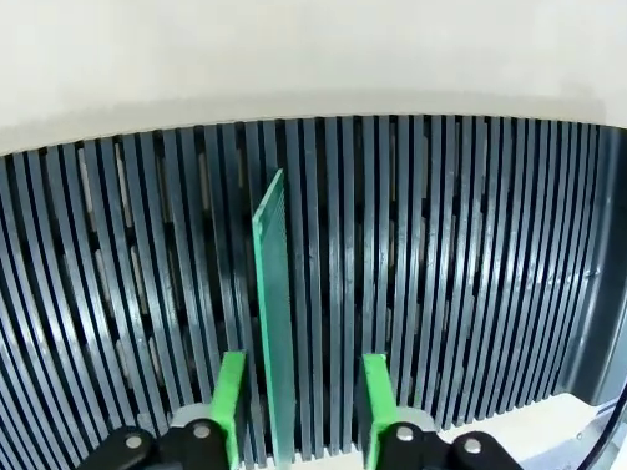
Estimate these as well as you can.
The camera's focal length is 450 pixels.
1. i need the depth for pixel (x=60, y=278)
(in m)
Roughly 0.166m.
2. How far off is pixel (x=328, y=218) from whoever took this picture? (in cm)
That's 18.8cm.
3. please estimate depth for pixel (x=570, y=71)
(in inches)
About 8.6in from the camera.
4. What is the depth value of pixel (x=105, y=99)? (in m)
Looks like 0.170m.
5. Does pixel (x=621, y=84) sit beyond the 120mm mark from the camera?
Yes
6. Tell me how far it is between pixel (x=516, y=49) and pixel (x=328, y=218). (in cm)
roughly 13.9cm
